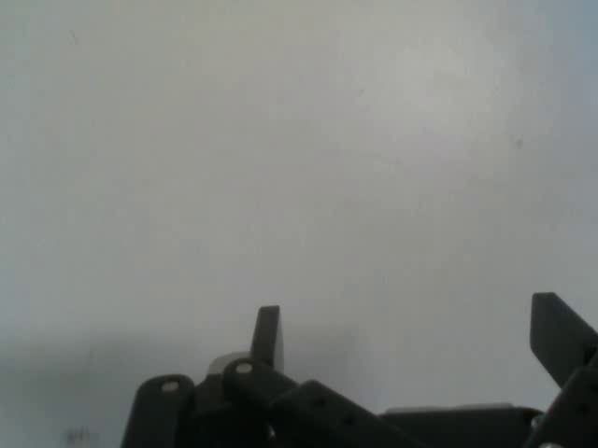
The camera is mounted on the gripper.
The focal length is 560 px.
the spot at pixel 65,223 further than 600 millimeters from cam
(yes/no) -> No.
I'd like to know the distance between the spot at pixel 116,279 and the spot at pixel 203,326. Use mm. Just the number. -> 51
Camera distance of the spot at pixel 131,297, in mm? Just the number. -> 294
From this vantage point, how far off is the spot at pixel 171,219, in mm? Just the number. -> 295
